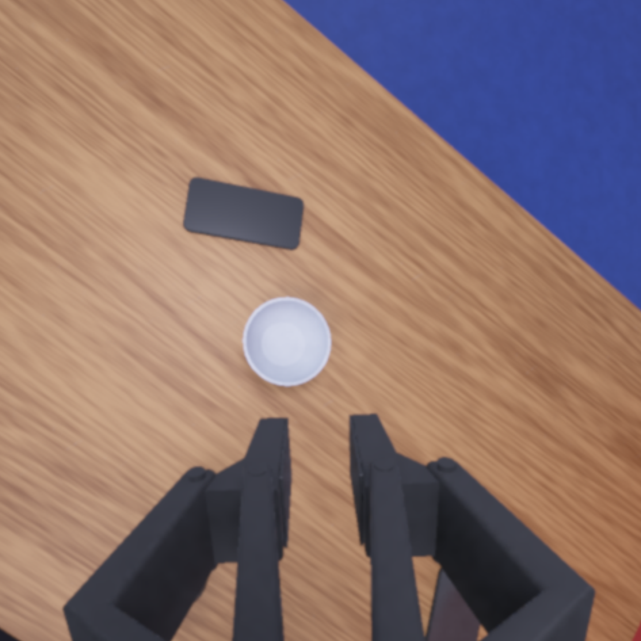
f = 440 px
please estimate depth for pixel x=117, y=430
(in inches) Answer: It's roughly 21.1 in from the lens.
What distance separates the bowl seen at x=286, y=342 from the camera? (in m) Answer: Close to 0.595 m.
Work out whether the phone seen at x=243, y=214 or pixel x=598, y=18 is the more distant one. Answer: Farther: pixel x=598, y=18
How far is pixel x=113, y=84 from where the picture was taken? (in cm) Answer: The camera is 59.7 cm from pixel x=113, y=84.
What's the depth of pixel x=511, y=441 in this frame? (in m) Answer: Somewhere near 0.655 m.
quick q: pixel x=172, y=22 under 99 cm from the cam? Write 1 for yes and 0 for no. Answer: 1
